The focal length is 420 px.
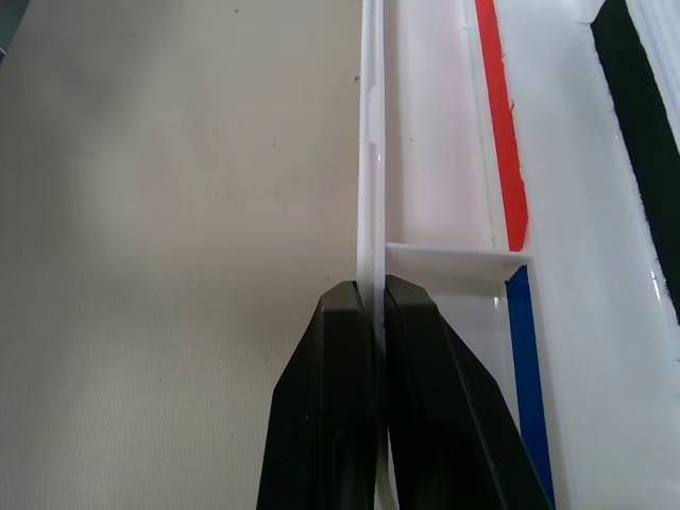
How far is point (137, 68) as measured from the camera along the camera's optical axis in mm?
137

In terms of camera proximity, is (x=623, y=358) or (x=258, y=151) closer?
(x=623, y=358)

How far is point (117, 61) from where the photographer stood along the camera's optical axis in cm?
13.8

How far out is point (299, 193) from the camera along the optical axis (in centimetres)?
12.3

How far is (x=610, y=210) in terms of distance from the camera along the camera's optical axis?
4.24 inches

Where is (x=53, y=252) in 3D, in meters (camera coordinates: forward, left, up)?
(0.115, 0.078, 0.001)

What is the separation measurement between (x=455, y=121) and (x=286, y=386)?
94mm

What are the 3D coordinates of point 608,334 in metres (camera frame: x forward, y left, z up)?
(0.096, -0.063, -0.018)

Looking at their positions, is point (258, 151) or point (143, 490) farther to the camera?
point (258, 151)

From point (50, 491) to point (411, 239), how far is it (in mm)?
105

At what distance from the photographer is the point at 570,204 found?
0.109 metres

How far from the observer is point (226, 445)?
10.1cm

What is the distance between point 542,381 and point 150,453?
93 mm

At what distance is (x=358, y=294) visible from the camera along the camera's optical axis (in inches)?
3.33

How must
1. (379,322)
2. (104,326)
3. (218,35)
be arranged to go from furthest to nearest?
(218,35), (104,326), (379,322)

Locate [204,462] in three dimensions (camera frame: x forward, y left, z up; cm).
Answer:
(10.0, 3.1, -5.0)

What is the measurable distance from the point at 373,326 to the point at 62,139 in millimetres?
112

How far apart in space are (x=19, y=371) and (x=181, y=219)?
0.181ft

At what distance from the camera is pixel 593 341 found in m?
0.096

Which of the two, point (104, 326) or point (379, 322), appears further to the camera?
point (104, 326)

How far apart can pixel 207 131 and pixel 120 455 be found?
0.093 metres

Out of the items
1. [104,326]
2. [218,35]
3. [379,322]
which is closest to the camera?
[379,322]

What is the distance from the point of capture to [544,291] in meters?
0.101
